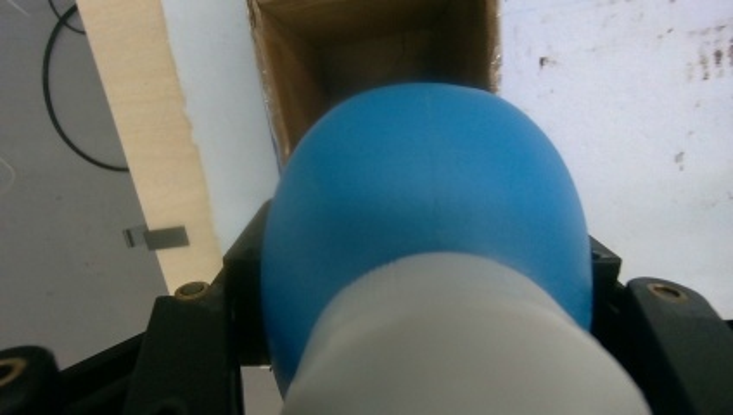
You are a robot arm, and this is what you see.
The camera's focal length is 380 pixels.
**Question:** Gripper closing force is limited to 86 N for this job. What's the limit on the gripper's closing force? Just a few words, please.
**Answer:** 86 N

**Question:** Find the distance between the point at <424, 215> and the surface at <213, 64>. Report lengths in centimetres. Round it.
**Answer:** 31 centimetres

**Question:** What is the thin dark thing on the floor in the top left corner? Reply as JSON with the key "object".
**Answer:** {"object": "black cable"}

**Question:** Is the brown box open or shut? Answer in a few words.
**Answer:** Open at the top

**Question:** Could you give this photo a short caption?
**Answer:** Gripper holding a blue and white object

